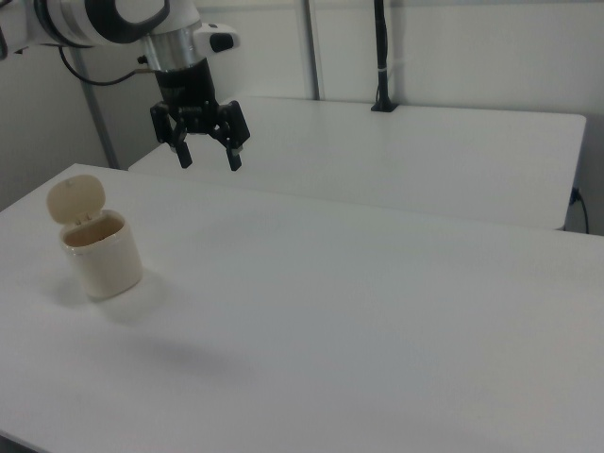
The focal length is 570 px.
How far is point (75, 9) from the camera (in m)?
0.65
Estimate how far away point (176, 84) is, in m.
0.78
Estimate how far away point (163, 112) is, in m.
0.86
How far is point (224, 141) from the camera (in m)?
0.83
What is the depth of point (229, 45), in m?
0.78
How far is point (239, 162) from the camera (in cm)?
85.4
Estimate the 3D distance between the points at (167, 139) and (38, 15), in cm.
25.3
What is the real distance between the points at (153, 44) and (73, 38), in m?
0.10
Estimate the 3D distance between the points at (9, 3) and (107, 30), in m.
0.13
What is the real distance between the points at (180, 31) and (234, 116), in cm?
13.4
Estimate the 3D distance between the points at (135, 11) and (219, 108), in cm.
18.5
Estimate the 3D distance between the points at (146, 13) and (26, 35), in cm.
15.2
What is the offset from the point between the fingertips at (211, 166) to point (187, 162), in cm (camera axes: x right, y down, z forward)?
-4.1, -0.7, 1.4
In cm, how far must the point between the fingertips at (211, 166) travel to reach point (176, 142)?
6.4
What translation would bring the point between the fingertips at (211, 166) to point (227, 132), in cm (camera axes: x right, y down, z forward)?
3.0, -4.6, -4.2
